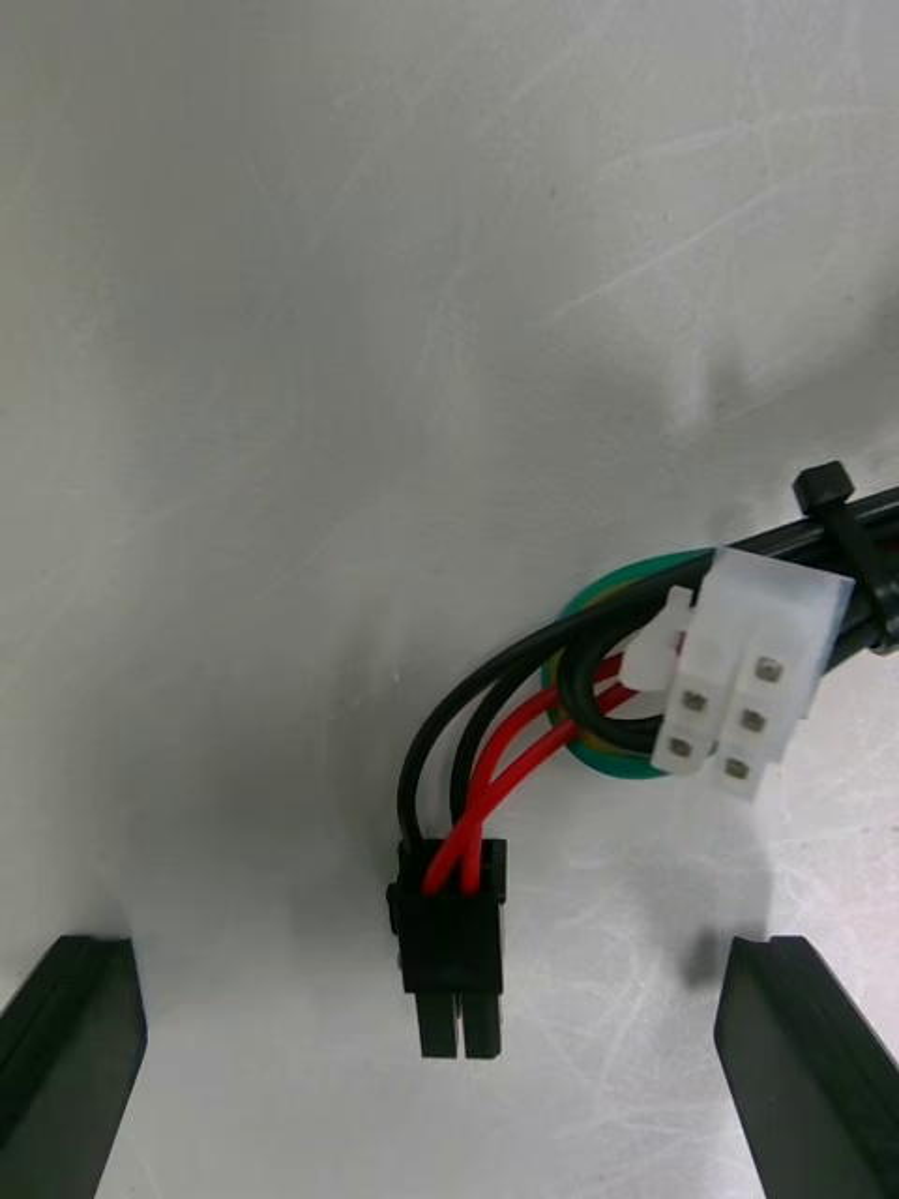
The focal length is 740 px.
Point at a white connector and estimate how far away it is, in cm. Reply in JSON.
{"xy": [753, 651], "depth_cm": 5.5}
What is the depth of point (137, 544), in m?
0.083
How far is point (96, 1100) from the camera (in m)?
0.087
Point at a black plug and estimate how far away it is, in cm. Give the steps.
Location: (448, 950)
Endpoints: (399, 948), (501, 948)
Size in pixels = 501 − 399 = 102 px
True size ≈ 1.2 cm
Distance from the camera = focal length × true size / size in pixels = 740 × 1.2 / 102 = 8.7 cm
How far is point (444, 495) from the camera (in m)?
0.084
